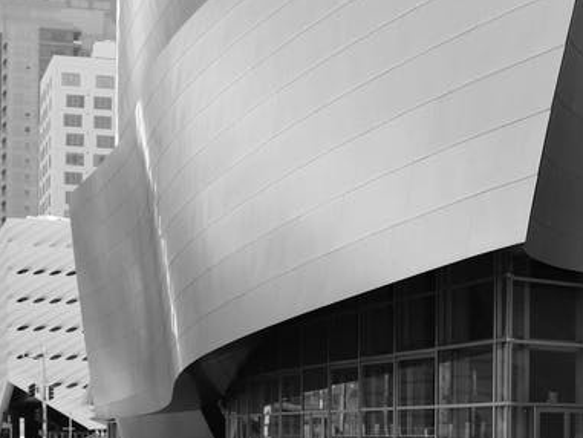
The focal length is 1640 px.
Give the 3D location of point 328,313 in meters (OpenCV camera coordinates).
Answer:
(0.77, 1.96, 34.26)

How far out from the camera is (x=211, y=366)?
40880mm

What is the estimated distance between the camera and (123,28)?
151 ft

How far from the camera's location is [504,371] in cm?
2611

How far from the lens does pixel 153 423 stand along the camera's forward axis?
178 feet

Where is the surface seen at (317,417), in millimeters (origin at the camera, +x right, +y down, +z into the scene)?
(578, 4290, 35760)

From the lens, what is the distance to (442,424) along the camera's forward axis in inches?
1119

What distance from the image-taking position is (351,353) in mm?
33443

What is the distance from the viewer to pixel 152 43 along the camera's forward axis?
4142 cm

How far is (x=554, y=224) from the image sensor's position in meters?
23.8

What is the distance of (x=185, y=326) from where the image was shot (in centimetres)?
3405
